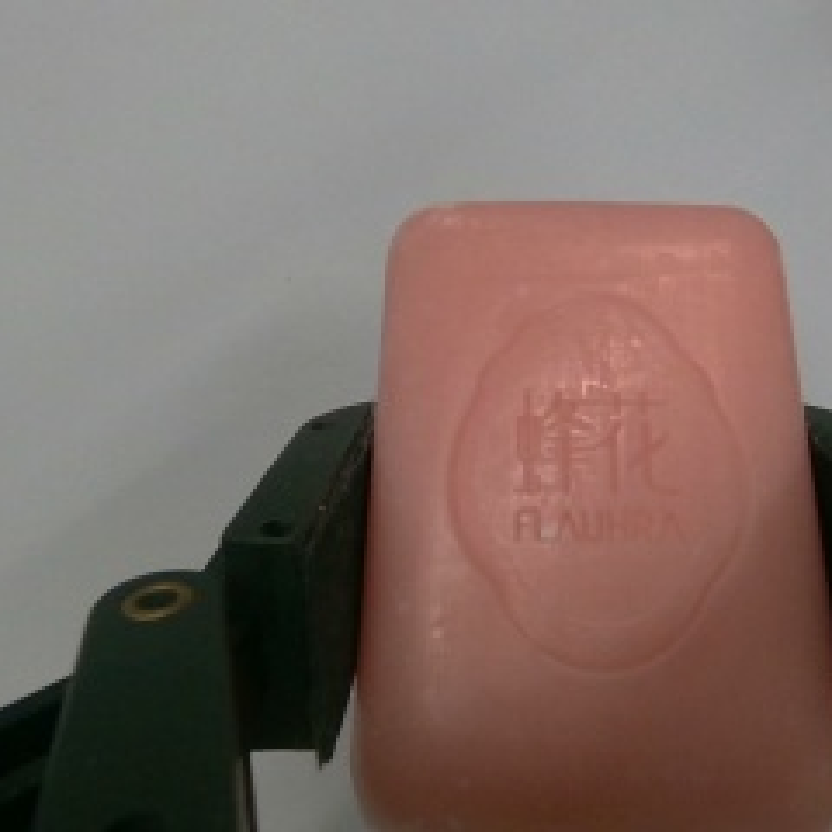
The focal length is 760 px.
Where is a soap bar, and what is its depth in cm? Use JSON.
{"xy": [598, 684], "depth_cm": 7.5}
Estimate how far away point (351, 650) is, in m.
0.081
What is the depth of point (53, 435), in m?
0.157
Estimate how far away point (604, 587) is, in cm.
7.8
